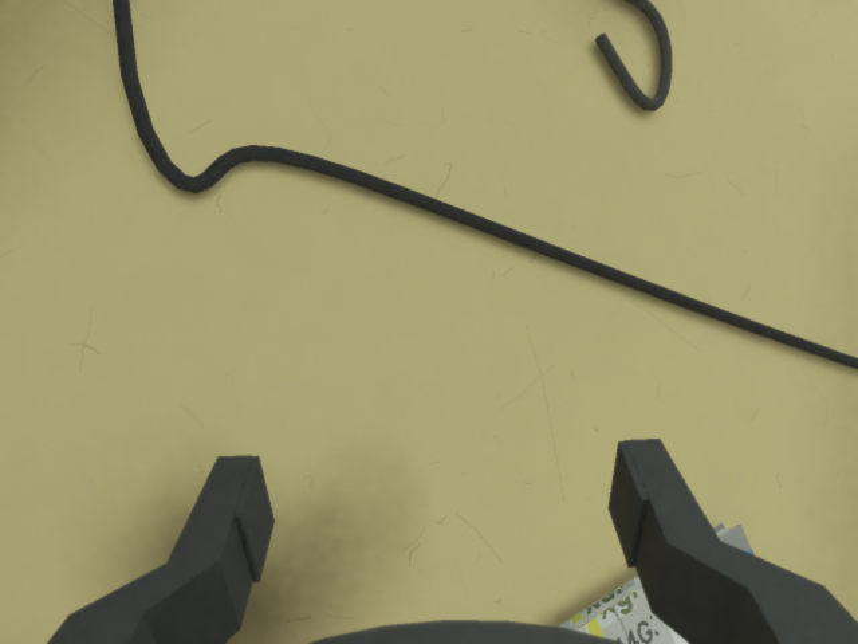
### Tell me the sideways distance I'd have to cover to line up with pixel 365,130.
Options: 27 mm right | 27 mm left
27 mm left

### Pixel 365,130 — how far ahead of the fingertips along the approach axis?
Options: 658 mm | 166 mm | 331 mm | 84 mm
166 mm

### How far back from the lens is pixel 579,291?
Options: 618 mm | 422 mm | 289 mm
289 mm

